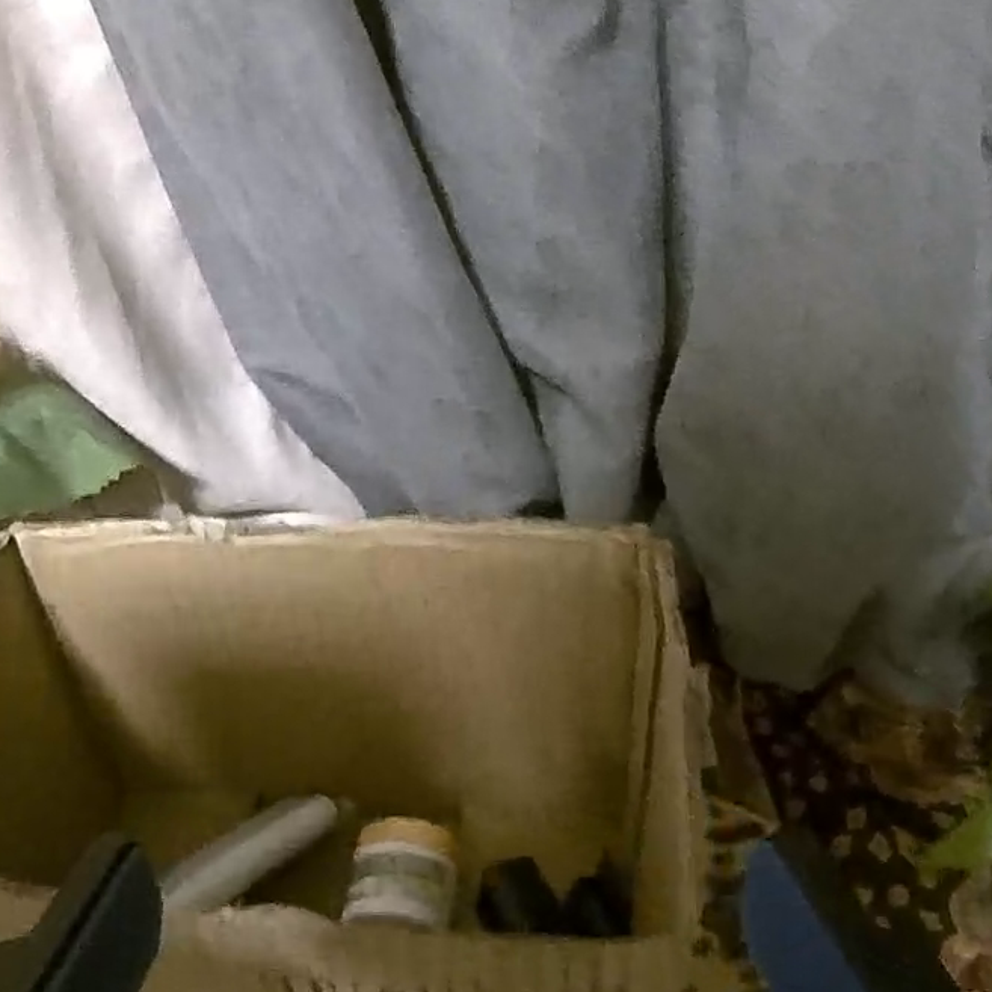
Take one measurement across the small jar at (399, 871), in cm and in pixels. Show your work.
Physical size ≈ 3.8 cm
Edges: (352, 868), (456, 875)
Size in the image = √((456 - 352)² + (875 - 868)²) = 104 px
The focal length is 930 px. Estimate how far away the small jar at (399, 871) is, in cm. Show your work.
Distance = focal length · physical size / size in the image = 930 · 3.8 / 104 = 34.0 cm
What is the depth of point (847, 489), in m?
0.300
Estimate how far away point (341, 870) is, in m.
0.357
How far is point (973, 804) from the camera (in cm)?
35.6
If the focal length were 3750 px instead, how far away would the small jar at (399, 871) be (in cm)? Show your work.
Distance = focal length · physical size / size in the image = 3750 · 3.8 / 104 = 137.0 cm
